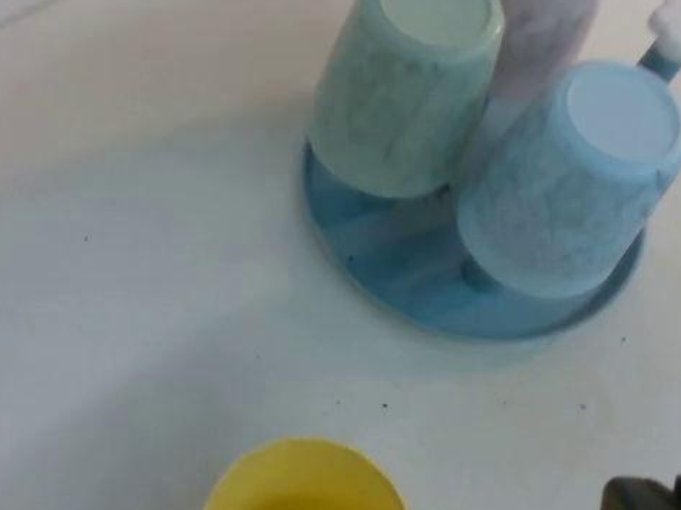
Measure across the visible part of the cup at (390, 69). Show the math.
True size: about 7.4 cm
Edges: (334, 47), (484, 106)
Apparent size = sqrt((484 - 334)^2 + (106 - 47)^2) = 161 px
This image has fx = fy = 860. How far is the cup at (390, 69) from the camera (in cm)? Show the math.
Depth = focal length * true size / apparent size = 860 * 7.4 / 161 = 39.5 cm
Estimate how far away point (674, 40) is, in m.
0.374
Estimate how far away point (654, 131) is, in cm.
36.0
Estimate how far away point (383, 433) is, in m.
0.427
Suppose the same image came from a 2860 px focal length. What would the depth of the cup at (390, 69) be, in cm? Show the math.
Depth = focal length * true size / apparent size = 2860 * 7.4 / 161 = 131.5 cm
